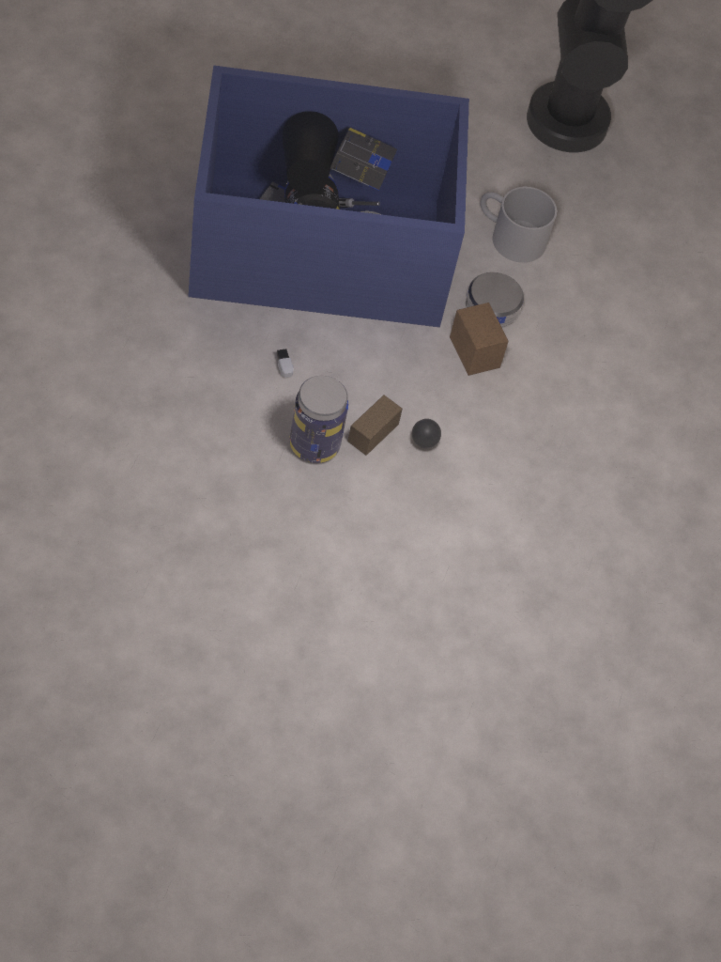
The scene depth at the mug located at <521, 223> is 2.79 m.
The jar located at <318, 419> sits 2.41 m from the camera.
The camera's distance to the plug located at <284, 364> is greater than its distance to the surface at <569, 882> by 0.35 m.
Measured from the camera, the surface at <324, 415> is 2.40 m away.
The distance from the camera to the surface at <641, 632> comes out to 2.42 m.
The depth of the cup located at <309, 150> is 2.58 m.
